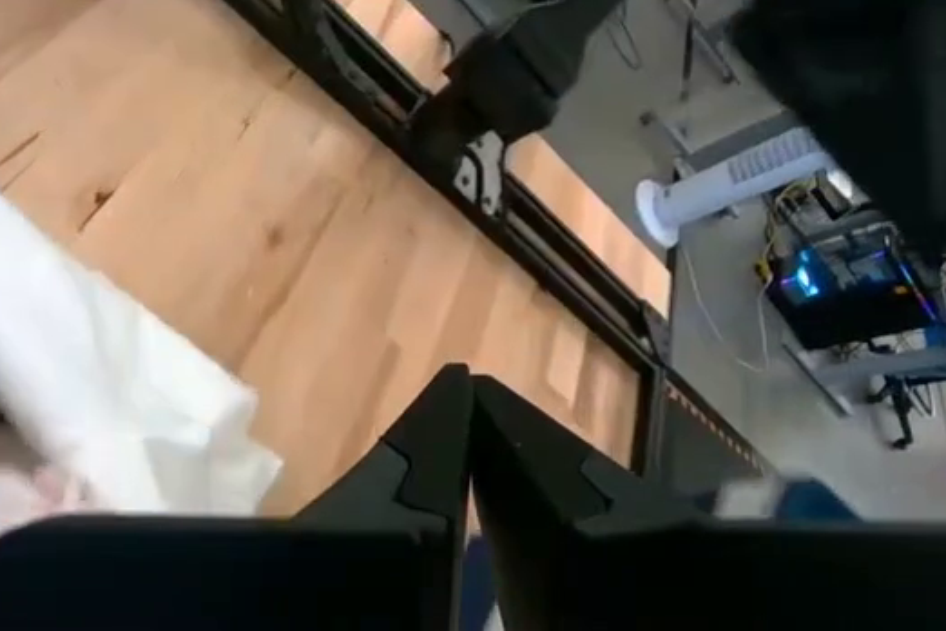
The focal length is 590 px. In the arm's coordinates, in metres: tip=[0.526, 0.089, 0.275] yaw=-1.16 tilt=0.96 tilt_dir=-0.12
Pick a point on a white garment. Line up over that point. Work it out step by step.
White garment: pixel (62, 387)
Where the gripper would land: (164, 499)
Gap right in the picture ≈ -0.046 m
Gap up in the picture ≈ 0.043 m
Picture right, in the arm's axes = (cos(yaw), sin(yaw)) = (cos(-1.16), sin(-1.16)) = (0.399, -0.917)
Picture up, in the arm's axes = (-sin(yaw), cos(yaw)) = (0.917, 0.399)
Move = gap right * picture right + gap up * picture up = -0.046 * (0.399, -0.917) + 0.043 * (0.917, 0.399) = (0.021, 0.059) m
New position = tip + move = (0.526, 0.089) + (0.021, 0.059) = (0.547, 0.148) m
Distance to move = sqrt(0.021^2 + 0.059^2) = 0.063 m
Lined up already (within 0.02 m)? 0.063 >= 0.02, so no
